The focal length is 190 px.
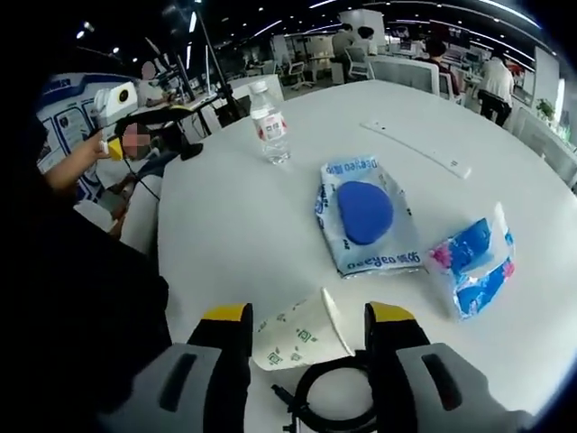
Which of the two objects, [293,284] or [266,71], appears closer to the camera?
[293,284]

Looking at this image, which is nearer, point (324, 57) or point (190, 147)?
point (190, 147)

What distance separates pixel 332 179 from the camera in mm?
313

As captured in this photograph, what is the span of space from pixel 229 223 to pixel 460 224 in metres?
0.391

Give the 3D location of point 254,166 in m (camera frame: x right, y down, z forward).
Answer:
(-0.114, -0.123, 0.420)

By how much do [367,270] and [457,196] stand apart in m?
0.234

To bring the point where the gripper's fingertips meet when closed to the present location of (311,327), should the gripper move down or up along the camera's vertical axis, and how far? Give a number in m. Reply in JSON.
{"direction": "down", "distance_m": 0.028}

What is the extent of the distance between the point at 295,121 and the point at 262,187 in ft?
1.021

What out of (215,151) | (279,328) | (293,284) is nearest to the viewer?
(279,328)

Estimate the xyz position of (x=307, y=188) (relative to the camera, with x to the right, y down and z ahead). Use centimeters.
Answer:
(0.7, -5.5, 33.6)

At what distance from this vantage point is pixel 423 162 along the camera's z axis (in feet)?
1.071

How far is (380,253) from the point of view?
8.74 inches

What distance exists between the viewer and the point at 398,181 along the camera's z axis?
306 mm

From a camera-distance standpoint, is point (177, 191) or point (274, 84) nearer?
point (177, 191)

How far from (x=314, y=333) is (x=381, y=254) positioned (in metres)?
0.136

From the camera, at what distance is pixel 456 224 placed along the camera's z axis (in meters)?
0.229

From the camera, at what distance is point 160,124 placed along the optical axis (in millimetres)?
248

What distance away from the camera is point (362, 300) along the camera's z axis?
201 mm

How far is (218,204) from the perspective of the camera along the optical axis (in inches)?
14.23

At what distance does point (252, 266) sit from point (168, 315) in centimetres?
17.9

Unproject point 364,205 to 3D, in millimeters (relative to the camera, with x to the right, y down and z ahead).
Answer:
(88, -21, 268)

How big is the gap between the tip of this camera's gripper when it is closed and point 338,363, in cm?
9.4

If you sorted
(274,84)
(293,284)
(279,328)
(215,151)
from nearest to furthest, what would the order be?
(279,328) < (293,284) < (215,151) < (274,84)

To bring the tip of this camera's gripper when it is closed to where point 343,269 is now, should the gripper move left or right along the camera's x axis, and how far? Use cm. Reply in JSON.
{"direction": "right", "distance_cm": 3.6}

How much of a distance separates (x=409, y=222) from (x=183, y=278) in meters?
0.365

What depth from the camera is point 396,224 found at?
0.243 m

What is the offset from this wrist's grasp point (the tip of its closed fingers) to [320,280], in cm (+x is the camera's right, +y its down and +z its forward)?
(0.9, 2.1, 10.0)
